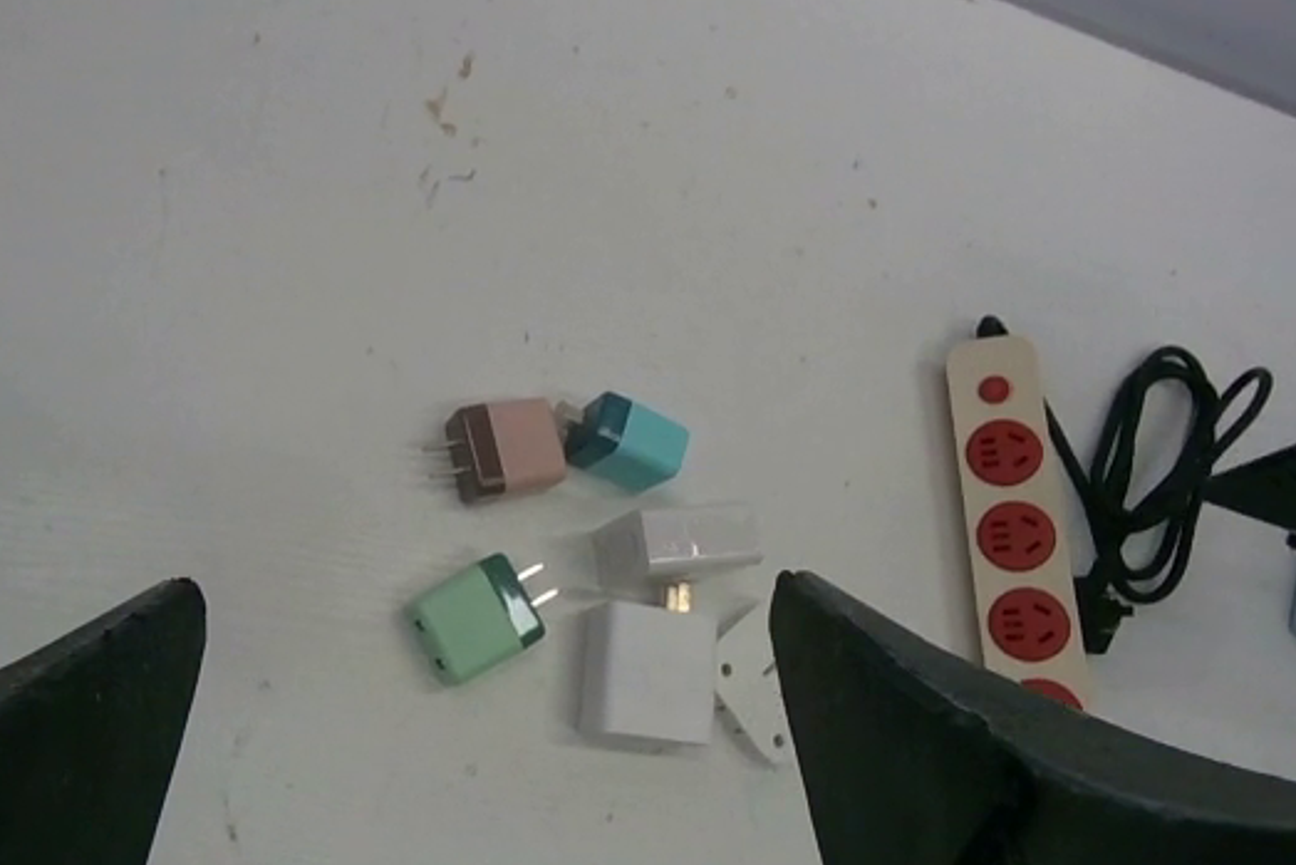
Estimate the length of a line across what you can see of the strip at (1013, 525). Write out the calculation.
True size ≈ 4.5 cm
Endpoints: (970, 532), (1063, 518)
Size in pixels = √((1063 - 970)² + (532 - 518)²) = 94 px
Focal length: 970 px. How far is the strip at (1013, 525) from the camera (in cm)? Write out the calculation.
Depth = focal length × true size / size in pixels = 970 × 4.5 / 94 = 46.4 cm
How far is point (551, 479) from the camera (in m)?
0.430
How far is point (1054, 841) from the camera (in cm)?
7.0
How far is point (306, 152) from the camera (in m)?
0.468
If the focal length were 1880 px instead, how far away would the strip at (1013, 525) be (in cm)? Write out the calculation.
Depth = focal length × true size / size in pixels = 1880 × 4.5 / 94 = 90.0 cm
